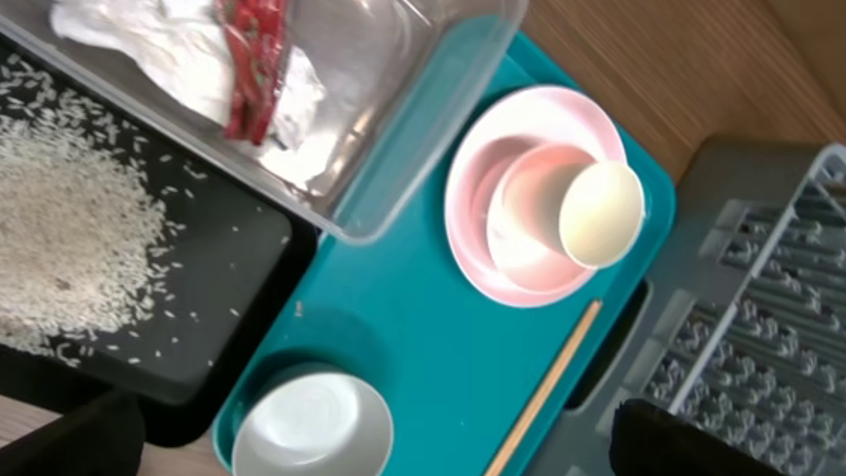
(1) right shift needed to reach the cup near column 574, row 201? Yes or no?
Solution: yes
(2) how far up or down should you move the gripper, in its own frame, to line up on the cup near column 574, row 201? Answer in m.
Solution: down: 0.05 m
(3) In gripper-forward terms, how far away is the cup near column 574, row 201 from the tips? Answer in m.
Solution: approx. 0.25 m
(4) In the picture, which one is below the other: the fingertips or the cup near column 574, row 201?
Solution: the fingertips
